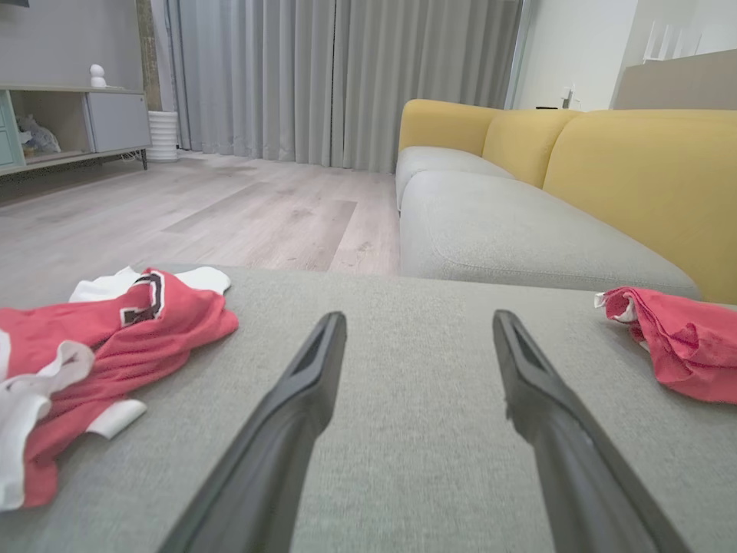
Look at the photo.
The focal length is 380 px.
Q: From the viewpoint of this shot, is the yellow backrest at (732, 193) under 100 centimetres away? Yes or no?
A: yes
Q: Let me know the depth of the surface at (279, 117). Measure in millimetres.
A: 3559 millimetres
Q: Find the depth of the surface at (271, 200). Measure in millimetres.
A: 2287 millimetres
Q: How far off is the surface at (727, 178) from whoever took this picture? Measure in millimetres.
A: 666 millimetres
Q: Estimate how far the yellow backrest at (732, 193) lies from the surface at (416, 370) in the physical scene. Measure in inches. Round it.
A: 32 inches
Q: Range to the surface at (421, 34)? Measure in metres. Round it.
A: 3.23 metres
